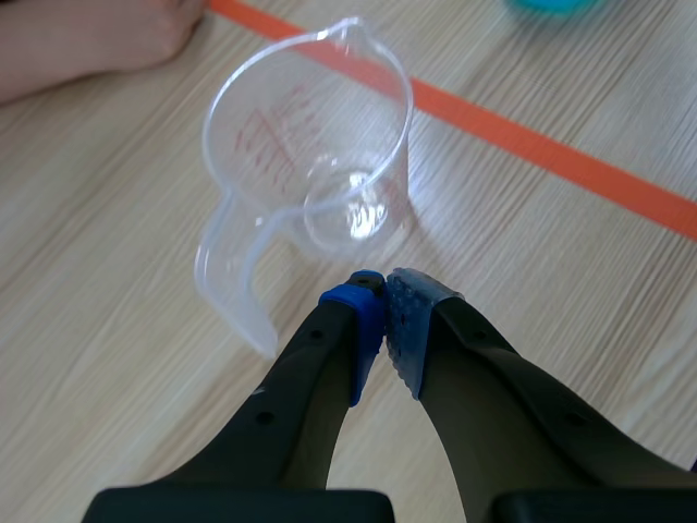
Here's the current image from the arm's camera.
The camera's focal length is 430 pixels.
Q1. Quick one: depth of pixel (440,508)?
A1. Approximately 19.3 centimeters.

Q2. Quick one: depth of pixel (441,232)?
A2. Approximately 24.1 centimeters.

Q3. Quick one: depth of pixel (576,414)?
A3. Approximately 6.7 centimeters.

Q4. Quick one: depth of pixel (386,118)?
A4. Approximately 27.8 centimeters.

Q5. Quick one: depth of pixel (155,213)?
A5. Approximately 29.6 centimeters.

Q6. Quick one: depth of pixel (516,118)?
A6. Approximately 25.6 centimeters.

